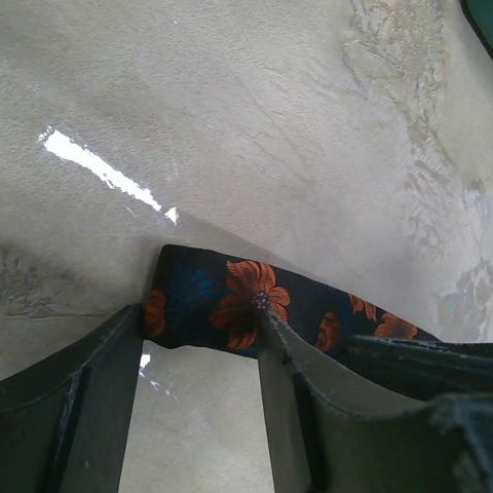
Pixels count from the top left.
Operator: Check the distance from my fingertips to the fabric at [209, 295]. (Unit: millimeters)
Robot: 9 mm
